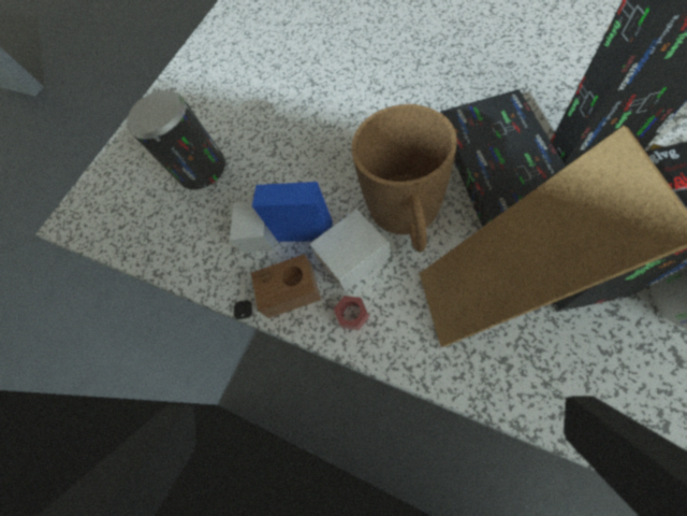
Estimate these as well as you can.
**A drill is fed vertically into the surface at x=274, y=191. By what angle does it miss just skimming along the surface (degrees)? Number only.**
90

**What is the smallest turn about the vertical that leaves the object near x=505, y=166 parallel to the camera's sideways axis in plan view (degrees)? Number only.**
79

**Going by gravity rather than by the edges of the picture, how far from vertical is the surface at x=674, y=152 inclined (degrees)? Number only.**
90

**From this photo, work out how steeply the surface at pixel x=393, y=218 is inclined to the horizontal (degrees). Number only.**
85

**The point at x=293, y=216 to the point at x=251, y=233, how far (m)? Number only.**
0.062

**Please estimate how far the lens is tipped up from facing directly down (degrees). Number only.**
26

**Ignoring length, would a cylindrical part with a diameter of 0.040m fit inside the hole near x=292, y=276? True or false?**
false

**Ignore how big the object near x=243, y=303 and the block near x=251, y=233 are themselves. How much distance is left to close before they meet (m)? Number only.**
0.032

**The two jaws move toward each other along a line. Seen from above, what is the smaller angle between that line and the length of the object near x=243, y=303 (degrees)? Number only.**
85

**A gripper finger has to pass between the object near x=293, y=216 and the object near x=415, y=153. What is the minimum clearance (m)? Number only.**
0.041

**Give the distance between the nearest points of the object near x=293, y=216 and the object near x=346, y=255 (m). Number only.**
0.006

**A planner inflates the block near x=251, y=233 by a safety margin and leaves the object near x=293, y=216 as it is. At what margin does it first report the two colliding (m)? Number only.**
0.005

